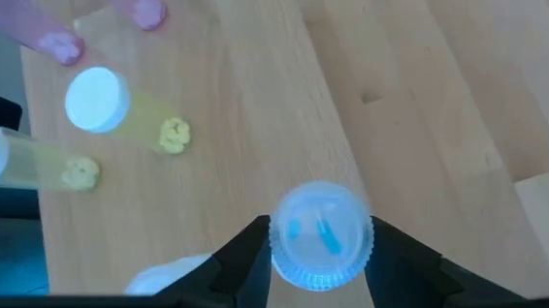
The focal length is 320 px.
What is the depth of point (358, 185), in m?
0.159
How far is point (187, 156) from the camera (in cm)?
18.4
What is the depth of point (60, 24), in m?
0.203
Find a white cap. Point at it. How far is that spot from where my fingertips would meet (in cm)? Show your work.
Where the fingertips would meet: pixel (320, 224), depth ~ 10.9 cm
White cap: pixel (99, 93), depth ~ 12.9 cm
Ahead = object depth - fingertip depth = 12.9 - 10.9 = 2.0 cm
Right of the fingertips ~ -8.9 cm
Down from the fingertips ~ -5.1 cm
Distance = sqrt(ahead**2 + right**2 + down**2) = sqrt(2.0**2 + (-8.9)**2 + (-5.1)**2) = 10.5 cm
